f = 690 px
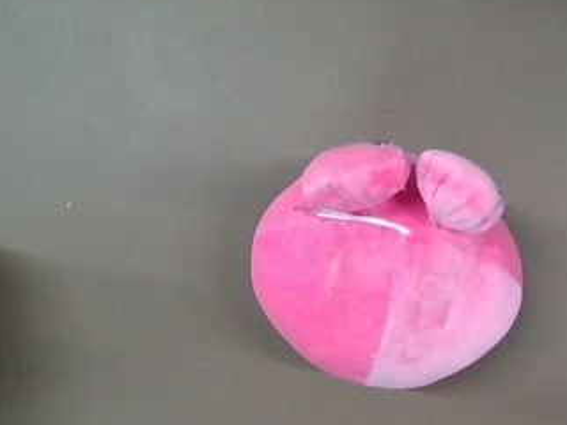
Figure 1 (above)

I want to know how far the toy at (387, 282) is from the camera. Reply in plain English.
The distance from the camera to the toy at (387, 282) is 0.405m.

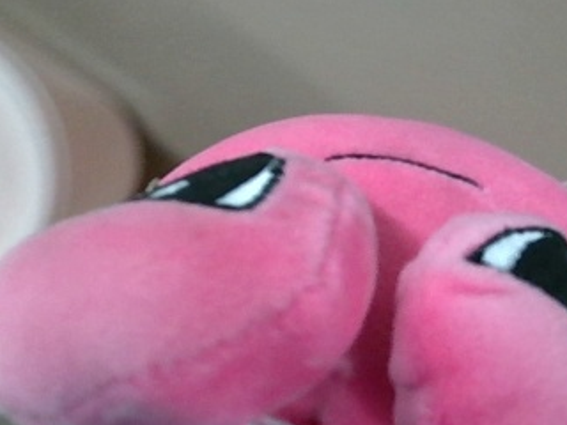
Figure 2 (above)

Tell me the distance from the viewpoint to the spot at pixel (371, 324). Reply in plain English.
The estimated depth of the spot at pixel (371, 324) from the camera is 0.115m.

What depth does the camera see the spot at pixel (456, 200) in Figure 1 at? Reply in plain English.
Along the camera's viewing axis, the spot at pixel (456, 200) in Figure 1 is 0.362m out.

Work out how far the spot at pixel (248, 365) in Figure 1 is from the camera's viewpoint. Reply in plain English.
In camera coordinates, the spot at pixel (248, 365) in Figure 1 has a depth of 0.558m.

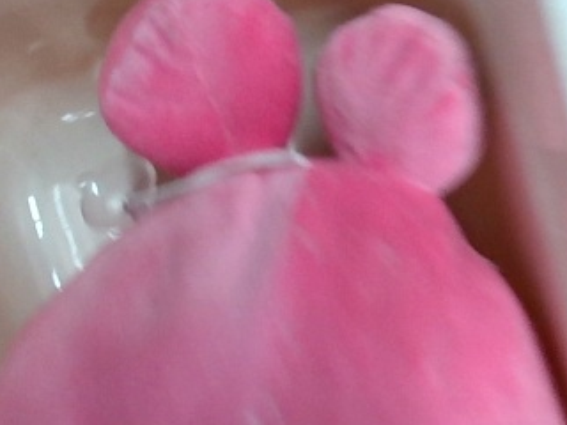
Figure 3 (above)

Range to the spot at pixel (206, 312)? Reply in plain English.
The distance between the lens and the spot at pixel (206, 312) is 0.177m.

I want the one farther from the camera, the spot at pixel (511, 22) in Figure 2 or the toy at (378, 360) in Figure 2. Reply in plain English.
Between the toy at (378, 360) in Figure 2 and the spot at pixel (511, 22) in Figure 2, the one that lies farther from the camera is the spot at pixel (511, 22) in Figure 2.

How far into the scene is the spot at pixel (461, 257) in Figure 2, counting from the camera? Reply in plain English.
The camera's distance to the spot at pixel (461, 257) in Figure 2 comes out to 0.110m.

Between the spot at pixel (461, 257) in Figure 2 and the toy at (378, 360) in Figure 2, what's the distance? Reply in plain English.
Measured point to point, the spot at pixel (461, 257) in Figure 2 and the toy at (378, 360) in Figure 2 are 0.022m apart.

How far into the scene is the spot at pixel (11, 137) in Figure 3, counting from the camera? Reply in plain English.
The spot at pixel (11, 137) in Figure 3 lies at roughly 0.300m from the camera.

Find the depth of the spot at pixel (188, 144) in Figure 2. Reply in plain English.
Seen from the camera, the spot at pixel (188, 144) in Figure 2 lies at a depth of 0.441m.

